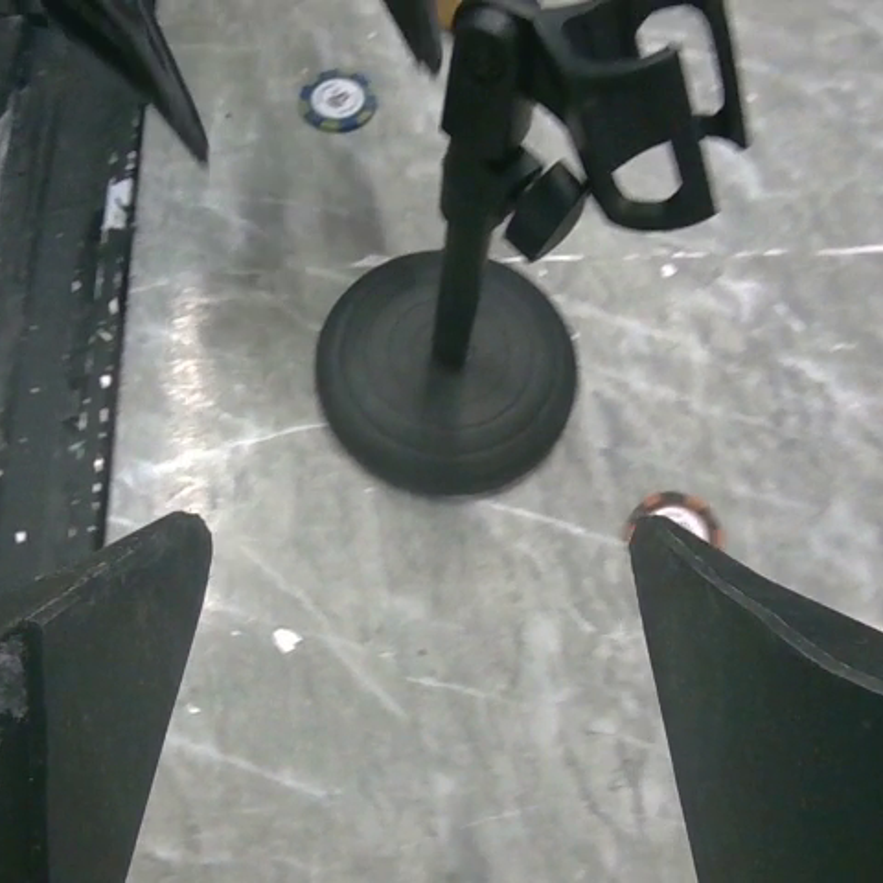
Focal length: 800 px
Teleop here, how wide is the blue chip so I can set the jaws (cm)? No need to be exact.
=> Approx. 4 centimetres
